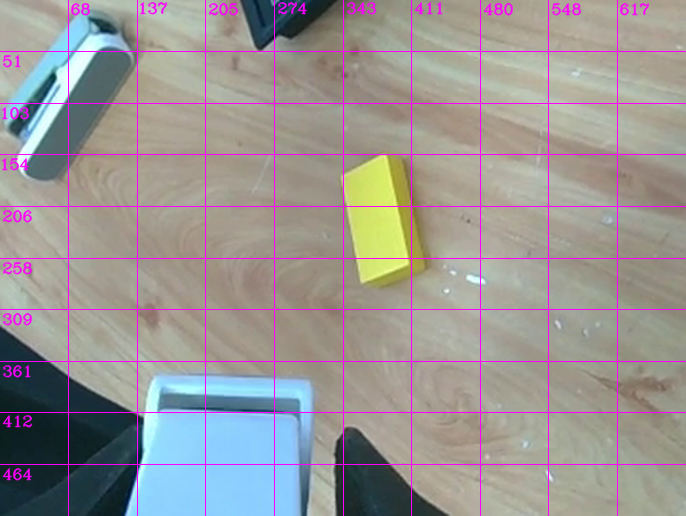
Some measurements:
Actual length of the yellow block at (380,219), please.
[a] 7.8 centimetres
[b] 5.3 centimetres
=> [b]
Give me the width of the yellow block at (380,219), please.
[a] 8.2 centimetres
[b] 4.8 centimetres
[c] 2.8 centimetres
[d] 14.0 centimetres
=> [c]
